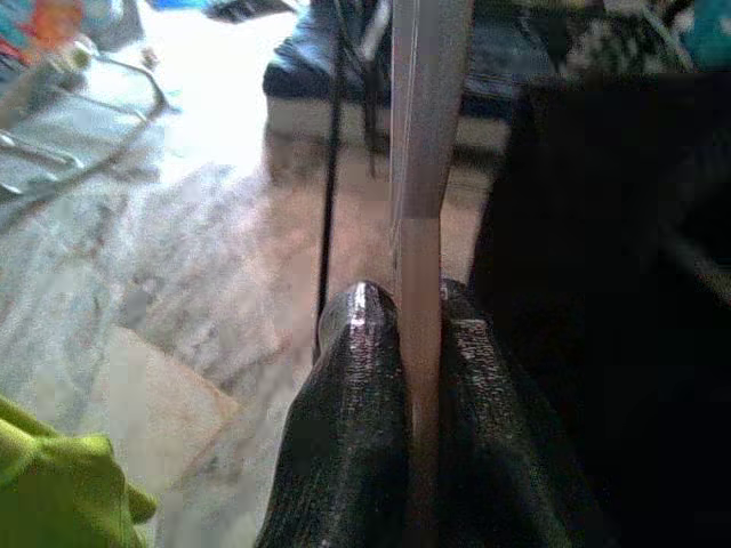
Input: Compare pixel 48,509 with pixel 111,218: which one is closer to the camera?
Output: Going with pixel 48,509.
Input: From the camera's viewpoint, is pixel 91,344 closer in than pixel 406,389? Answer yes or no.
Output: no
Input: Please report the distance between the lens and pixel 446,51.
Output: Close to 6.0 cm.
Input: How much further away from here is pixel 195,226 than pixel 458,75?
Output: 103.1 cm, approximately.
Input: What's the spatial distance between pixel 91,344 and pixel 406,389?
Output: I'd say 96.8 cm.
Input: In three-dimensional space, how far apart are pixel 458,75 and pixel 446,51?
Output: The distance is about 0.4 cm.
